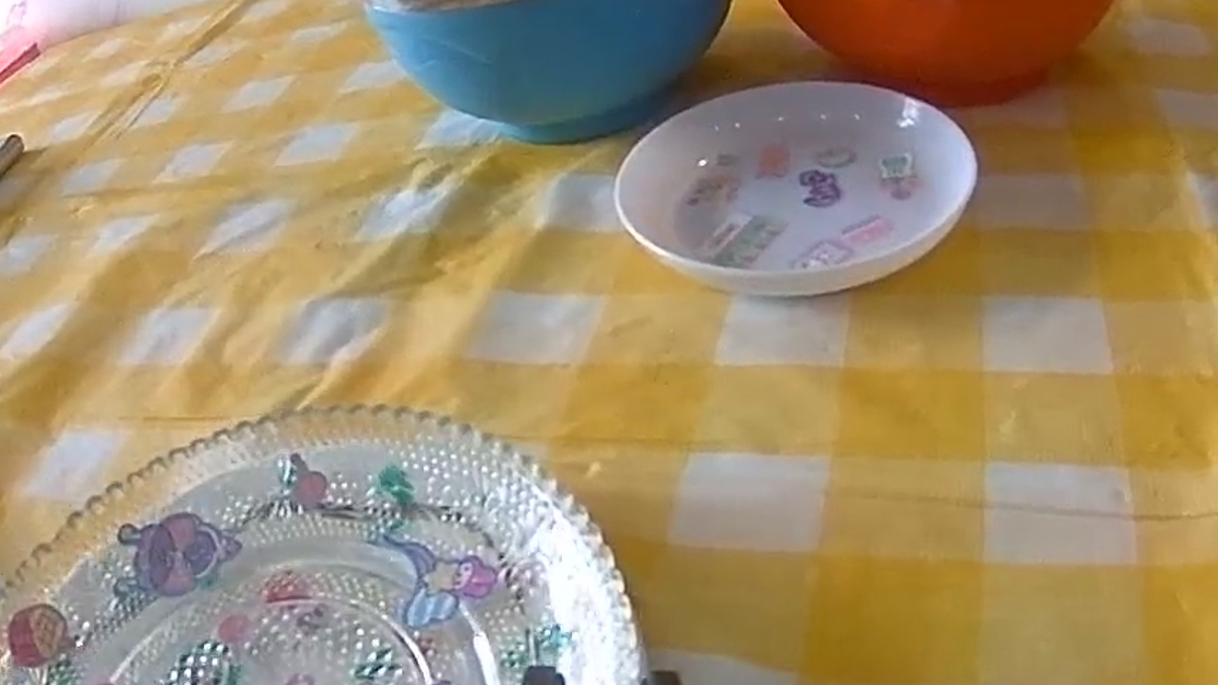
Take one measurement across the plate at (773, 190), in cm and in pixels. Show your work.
Physical size ≈ 9.8 cm
Edge pixels: (616, 189), (973, 189)
Apparent size = 973 − 616 = 357 px
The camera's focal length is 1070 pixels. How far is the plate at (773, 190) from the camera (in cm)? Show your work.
Distance = focal length × physical size ÷ apparent size = 1070 × 9.8 ÷ 357 = 29.4 cm
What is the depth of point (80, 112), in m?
0.510
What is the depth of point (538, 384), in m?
0.263
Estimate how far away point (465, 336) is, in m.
0.283
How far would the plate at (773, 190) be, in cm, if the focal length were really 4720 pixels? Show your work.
Distance = focal length × physical size ÷ apparent size = 4720 × 9.8 ÷ 357 = 129.6 cm
